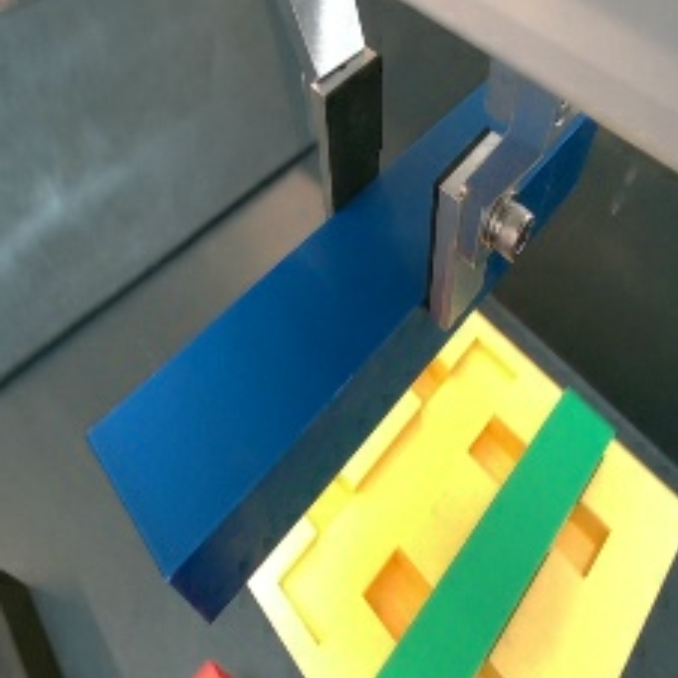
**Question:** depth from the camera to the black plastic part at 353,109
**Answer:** 0.141 metres

